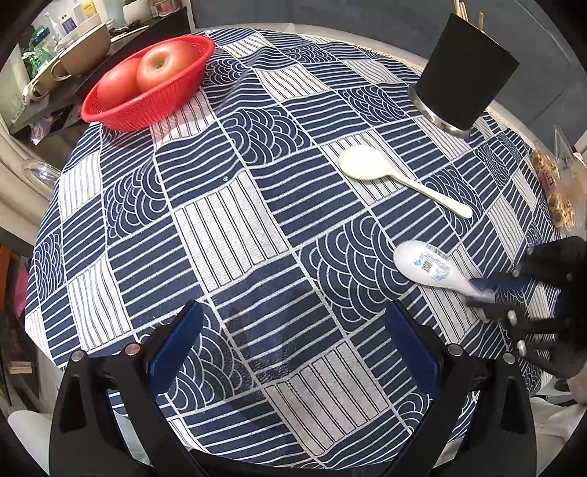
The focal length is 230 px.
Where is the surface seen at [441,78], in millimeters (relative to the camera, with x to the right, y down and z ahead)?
(186, -201, 179)

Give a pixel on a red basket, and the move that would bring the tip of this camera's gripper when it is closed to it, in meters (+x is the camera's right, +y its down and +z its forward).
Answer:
[146,106], offset (-0.140, -0.163, 0.027)

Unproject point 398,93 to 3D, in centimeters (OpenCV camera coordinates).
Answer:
(14.8, -20.3, 24.1)

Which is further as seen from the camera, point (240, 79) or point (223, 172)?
point (240, 79)

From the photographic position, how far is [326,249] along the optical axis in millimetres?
161

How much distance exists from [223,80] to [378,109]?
19.3 centimetres

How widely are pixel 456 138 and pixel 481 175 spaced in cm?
6.0

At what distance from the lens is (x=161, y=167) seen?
174 mm

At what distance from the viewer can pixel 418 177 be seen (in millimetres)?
192

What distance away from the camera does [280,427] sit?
117mm

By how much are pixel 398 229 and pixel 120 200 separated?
246mm

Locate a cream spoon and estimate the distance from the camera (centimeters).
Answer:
[366,167], 18.7 centimeters

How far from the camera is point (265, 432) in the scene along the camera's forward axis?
11.4 centimetres

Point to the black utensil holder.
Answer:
[462,73]

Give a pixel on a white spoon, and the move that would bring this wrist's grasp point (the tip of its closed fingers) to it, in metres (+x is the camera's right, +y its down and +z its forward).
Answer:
[421,262], offset (0.099, -0.017, 0.021)

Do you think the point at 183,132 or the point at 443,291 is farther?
the point at 183,132

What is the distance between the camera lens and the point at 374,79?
247 mm

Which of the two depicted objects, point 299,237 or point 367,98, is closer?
point 299,237

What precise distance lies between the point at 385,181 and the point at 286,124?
0.11 m

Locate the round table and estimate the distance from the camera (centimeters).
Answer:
(227, 228), 16.1 centimeters

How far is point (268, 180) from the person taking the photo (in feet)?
0.58

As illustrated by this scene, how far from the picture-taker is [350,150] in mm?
192

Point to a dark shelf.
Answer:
[61,95]
